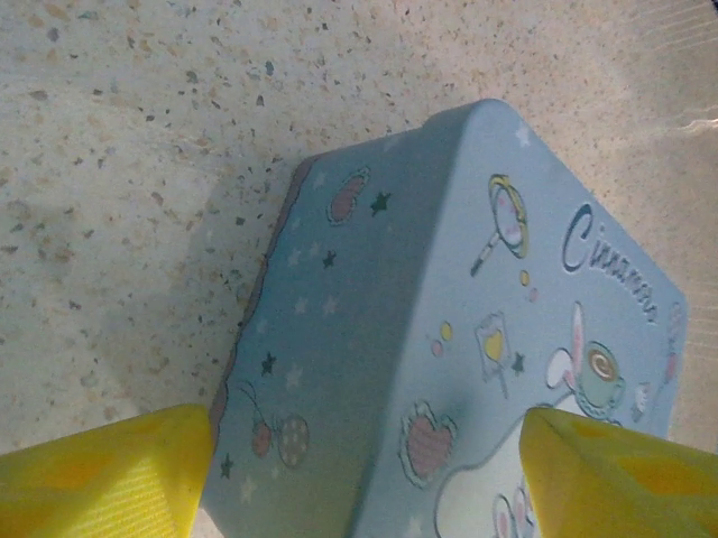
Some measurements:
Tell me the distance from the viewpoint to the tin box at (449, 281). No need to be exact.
9 cm
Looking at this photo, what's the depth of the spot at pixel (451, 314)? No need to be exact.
9 cm
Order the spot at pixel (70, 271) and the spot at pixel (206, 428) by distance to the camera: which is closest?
the spot at pixel (206, 428)
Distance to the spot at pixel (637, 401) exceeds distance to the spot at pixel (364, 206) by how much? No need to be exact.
5 cm
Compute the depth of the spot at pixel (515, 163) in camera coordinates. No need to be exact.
10 cm
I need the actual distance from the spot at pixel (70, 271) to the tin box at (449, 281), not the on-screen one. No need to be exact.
10 cm
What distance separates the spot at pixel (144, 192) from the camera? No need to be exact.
12 cm
